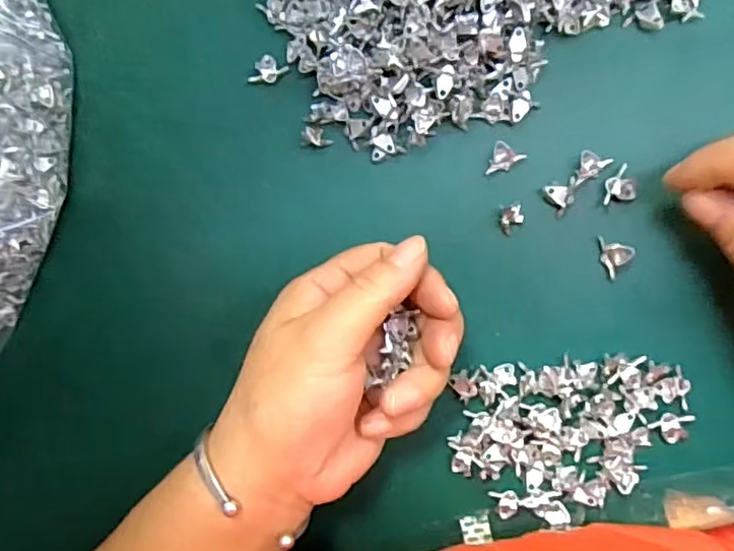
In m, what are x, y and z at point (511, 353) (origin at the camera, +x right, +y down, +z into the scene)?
(0.064, 0.035, 0.277)

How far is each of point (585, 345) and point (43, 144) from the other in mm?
259

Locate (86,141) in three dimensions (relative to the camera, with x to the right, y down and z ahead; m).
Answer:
(-0.136, -0.065, 0.298)

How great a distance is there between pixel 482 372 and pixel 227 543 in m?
0.126

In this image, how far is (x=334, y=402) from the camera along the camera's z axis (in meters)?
0.221

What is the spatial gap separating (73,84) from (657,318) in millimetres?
290

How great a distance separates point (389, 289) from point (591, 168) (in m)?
0.109

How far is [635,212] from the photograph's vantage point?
26.9cm

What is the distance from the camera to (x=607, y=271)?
270mm

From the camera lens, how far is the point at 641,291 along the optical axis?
27.1 centimetres

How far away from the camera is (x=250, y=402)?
0.733 ft

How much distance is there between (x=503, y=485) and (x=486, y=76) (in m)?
0.180

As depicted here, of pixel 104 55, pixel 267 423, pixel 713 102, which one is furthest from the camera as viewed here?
pixel 104 55

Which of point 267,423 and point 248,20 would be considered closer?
point 267,423

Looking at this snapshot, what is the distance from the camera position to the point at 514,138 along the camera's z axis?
0.899 feet

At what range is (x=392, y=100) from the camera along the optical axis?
267mm

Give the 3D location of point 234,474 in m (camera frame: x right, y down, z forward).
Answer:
(-0.048, 0.072, 0.225)

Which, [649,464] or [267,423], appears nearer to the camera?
[267,423]

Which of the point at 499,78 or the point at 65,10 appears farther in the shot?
the point at 65,10

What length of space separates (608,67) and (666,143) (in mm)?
41

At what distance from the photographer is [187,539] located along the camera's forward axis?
8.90 inches

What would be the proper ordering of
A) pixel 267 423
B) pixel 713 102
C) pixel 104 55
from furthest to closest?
pixel 104 55 > pixel 713 102 > pixel 267 423

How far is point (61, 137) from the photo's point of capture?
0.946 feet
